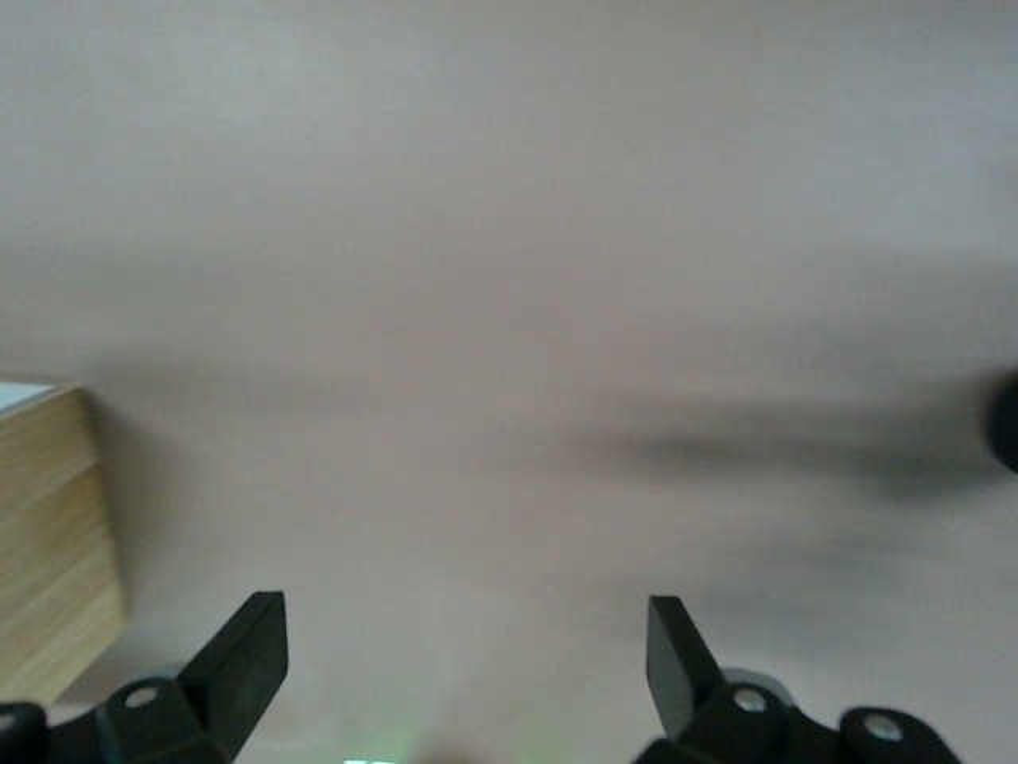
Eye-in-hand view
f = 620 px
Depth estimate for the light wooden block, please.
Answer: approx. 53.4 cm
